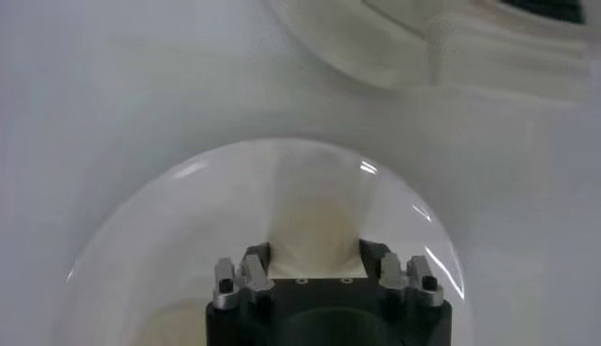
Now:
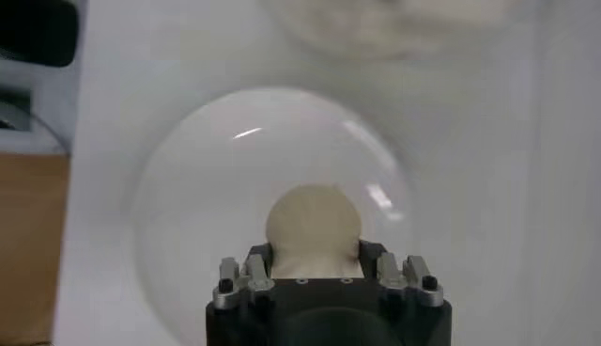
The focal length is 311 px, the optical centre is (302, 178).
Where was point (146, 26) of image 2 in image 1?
[90, 38]
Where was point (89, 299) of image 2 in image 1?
out of view
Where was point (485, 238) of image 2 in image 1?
[566, 334]
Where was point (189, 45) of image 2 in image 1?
[155, 67]
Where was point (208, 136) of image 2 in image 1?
[178, 209]
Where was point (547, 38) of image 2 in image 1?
out of view
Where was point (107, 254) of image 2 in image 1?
out of view
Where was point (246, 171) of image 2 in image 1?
[236, 255]
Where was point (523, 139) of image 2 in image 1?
out of view
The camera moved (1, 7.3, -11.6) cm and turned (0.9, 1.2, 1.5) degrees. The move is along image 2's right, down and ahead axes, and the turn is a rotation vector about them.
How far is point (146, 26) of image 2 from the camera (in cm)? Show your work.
Same point in image 1: (90, 38)
Lens distortion: small
Corrected for the turn = (90, 38) rotated by (-0.9, -1.2, -1.5) degrees = (78, 48)
Shift in x = 78 − 146 = -68 px
Pixels from centre = 78 − 302 = -224 px
Depth = (focal length × move right − pixels from centre × move ahead) ÷ shift = (311 × 1 − (-224) × (-11.6)) ÷ (-68) = (311 − 2598.4) ÷ (-68) = -2287.4 ÷ (-68) = 33.6 cm
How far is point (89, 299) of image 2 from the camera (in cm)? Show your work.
Same point in image 1: out of view, so can't triangulate
Estimated depth ≈ 32.5 cm
